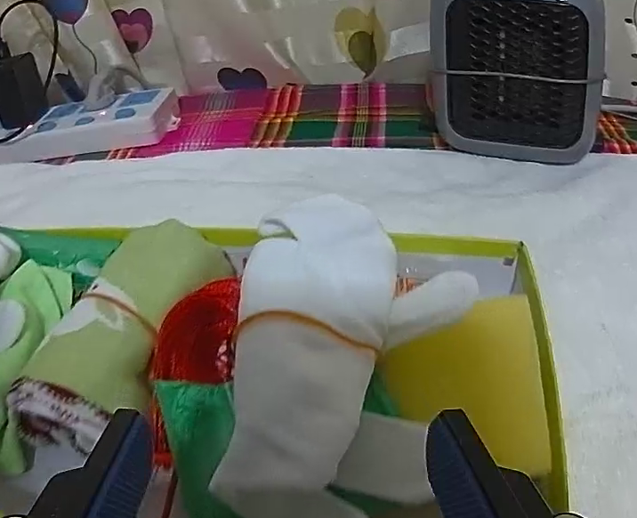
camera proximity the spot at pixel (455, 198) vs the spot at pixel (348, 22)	spot at pixel (455, 198)
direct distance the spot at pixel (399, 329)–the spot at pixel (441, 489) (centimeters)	6.8
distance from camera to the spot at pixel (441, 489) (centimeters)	10.3
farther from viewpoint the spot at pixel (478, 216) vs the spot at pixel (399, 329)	spot at pixel (478, 216)
